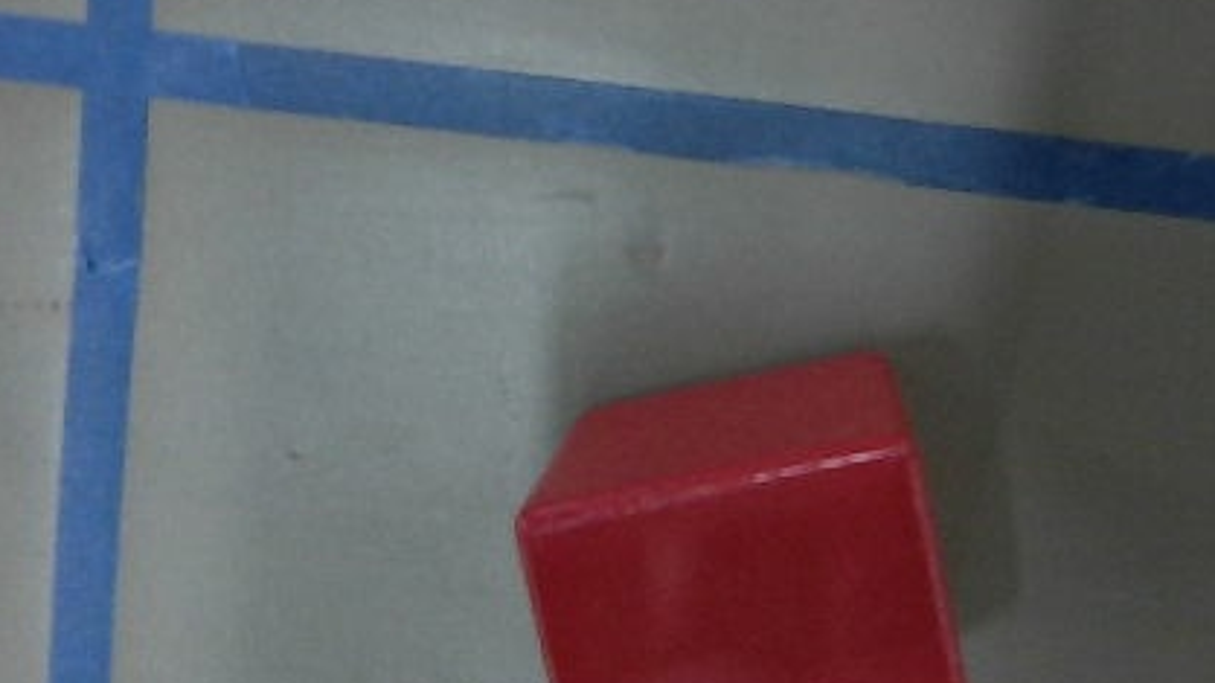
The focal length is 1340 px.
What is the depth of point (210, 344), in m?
0.206
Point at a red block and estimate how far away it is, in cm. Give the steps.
Location: (725, 539)
Opposite edges: (548, 660), (939, 581)
Span in pixels = √((939 - 548)² + (660 - 581)²) = 399 px
True span ≈ 4.8 cm
Distance from the camera = focal length · true span / span in pixels = 1340 · 4.8 / 399 = 16.1 cm
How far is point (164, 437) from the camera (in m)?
0.208
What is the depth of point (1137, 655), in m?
0.209
